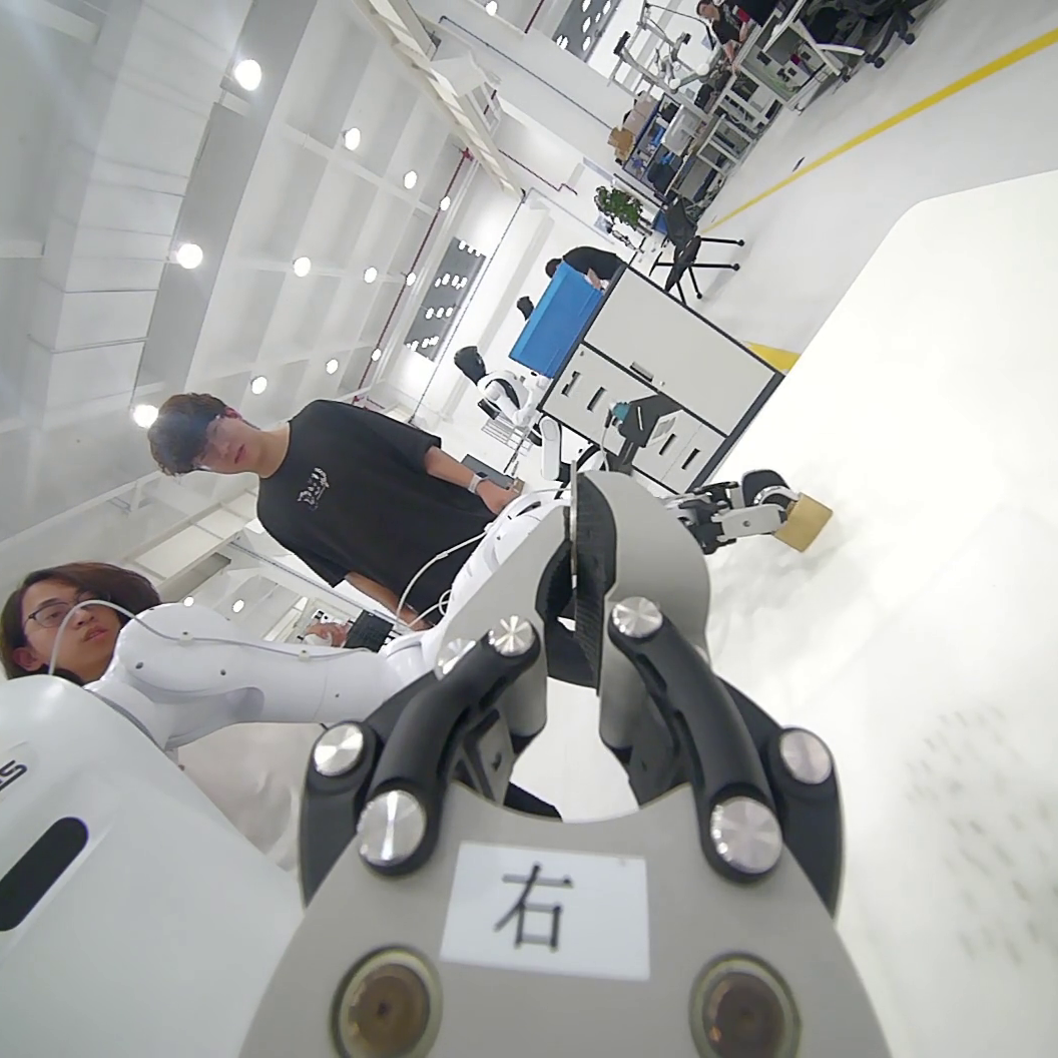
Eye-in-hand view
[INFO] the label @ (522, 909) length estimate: 2.2 cm
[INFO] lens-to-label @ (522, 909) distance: 5.1 cm
